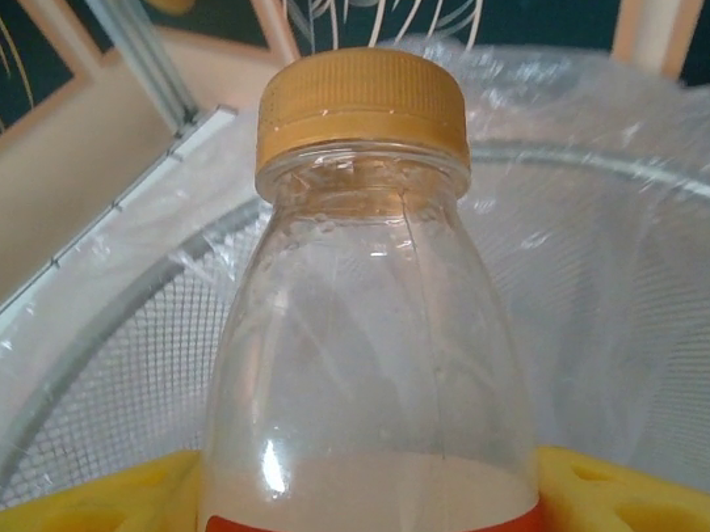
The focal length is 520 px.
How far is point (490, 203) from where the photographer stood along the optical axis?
0.588 feet

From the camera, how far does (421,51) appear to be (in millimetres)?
190

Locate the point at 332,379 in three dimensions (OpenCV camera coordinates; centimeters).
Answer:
(-0.3, 1.5, 6.9)

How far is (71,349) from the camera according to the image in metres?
0.162

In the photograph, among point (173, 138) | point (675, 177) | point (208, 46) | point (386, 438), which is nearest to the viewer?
point (386, 438)

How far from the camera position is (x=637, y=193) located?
0.501 ft

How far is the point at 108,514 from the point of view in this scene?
0.068 m

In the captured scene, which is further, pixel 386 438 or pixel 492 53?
pixel 492 53

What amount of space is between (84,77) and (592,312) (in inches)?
27.27

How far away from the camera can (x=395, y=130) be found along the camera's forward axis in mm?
82

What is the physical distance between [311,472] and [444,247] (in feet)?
0.125

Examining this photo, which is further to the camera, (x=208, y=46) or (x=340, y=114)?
(x=208, y=46)

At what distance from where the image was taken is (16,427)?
0.483ft

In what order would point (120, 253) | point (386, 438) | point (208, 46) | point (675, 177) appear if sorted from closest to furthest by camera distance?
1. point (386, 438)
2. point (675, 177)
3. point (120, 253)
4. point (208, 46)

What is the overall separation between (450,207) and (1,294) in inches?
27.09

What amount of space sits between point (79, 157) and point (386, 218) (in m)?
0.730

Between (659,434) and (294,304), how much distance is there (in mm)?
188

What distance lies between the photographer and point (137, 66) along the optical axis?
27.78 inches

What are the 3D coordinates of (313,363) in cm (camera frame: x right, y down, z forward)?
(-0.6, 1.3, 7.0)

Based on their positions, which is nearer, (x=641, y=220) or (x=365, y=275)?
(x=365, y=275)

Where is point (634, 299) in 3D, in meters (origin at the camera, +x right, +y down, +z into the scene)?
(0.095, 0.011, 0.174)

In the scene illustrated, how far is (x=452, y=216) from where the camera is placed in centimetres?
8.7

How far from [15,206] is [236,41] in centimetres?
34.7
